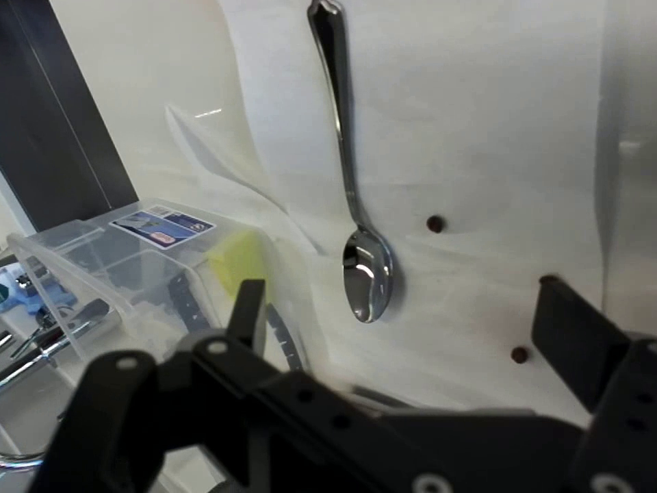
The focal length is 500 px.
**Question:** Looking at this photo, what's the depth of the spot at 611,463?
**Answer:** 7.5 centimeters.

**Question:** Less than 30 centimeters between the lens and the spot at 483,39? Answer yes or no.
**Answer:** Yes.

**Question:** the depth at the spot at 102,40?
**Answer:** 35.5 centimeters.

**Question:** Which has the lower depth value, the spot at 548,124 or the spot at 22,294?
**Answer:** The spot at 548,124.

